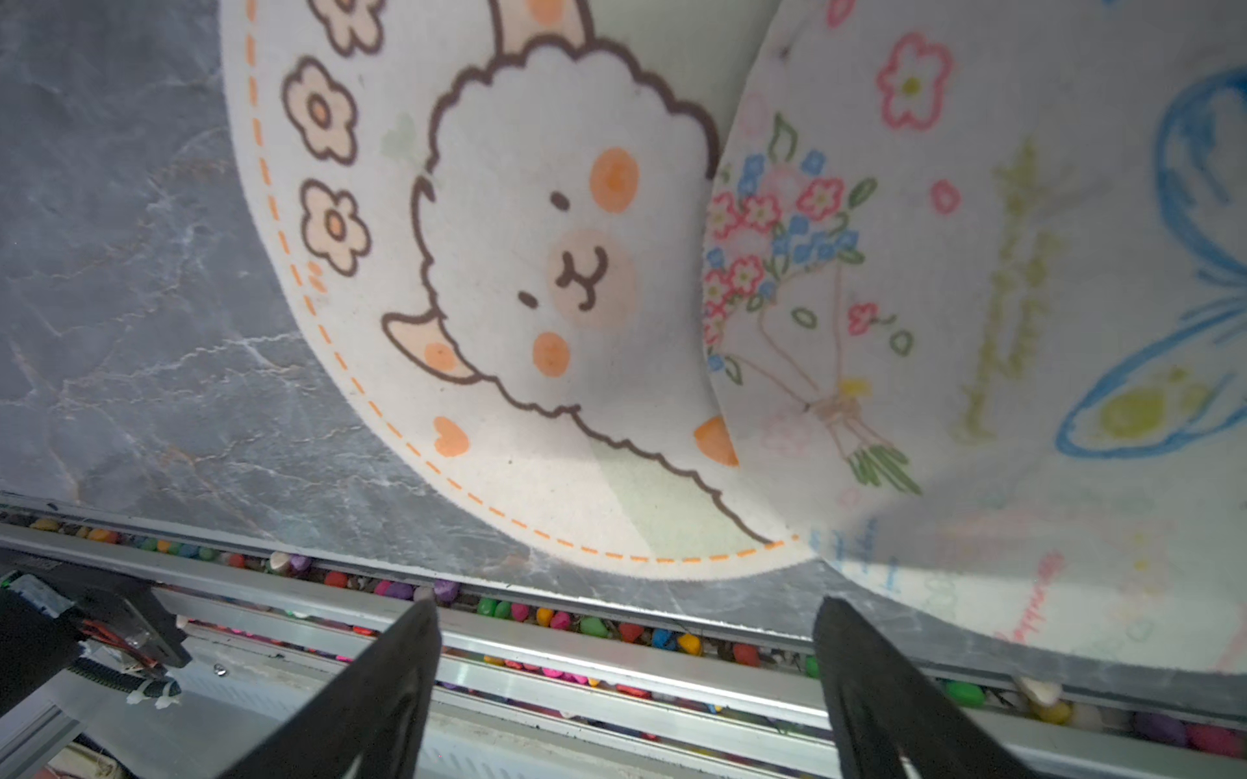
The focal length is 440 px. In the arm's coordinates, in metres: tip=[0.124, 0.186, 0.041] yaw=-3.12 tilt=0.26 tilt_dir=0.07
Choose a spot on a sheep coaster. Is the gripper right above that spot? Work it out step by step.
Sheep coaster: at (540, 236)
Spot straight below the gripper: (654, 522)
Error right in the image ≈ -0.028 m
Error up in the image ≈ 0.072 m
Image right, in the arm's axes = (cos(yaw), sin(yaw)) = (cos(-3.12), sin(-3.12)) = (-1.000, -0.022)
Image up, in the arm's axes = (-sin(yaw), cos(yaw)) = (0.022, -1.000)
Move = error right × image right + error up × image up = -0.028 × (-1.000, -0.022) + 0.072 × (0.022, -1.000) = (0.030, -0.071) m
Goal = tip + move = (0.124, 0.186) + (0.030, -0.071) = (0.154, 0.115) m
Length of the move = √(0.030² + (-0.071)²) = 0.077 m
Lined up (within 0.02 m)? 0.077 ≥ 0.02, so no
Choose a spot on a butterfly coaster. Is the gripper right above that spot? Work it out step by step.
Butterfly coaster: at (978, 304)
Spot straight below the gripper: (654, 522)
Error right in the image ≈ 0.057 m
Error up in the image ≈ 0.065 m
Image right, in the arm's axes = (cos(yaw), sin(yaw)) = (cos(-3.12), sin(-3.12)) = (-1.000, -0.022)
Image up, in the arm's axes = (-sin(yaw), cos(yaw)) = (0.022, -1.000)
Move = error right × image right + error up × image up = 0.057 × (-1.000, -0.022) + 0.065 × (0.022, -1.000) = (-0.056, -0.066) m
Goal = tip + move = (0.124, 0.186) + (-0.056, -0.066) = (0.068, 0.120) m
Length of the move = √((-0.056)² + (-0.066)²) = 0.087 m
Lined up (within 0.02 m)? 0.087 ≥ 0.02, so no
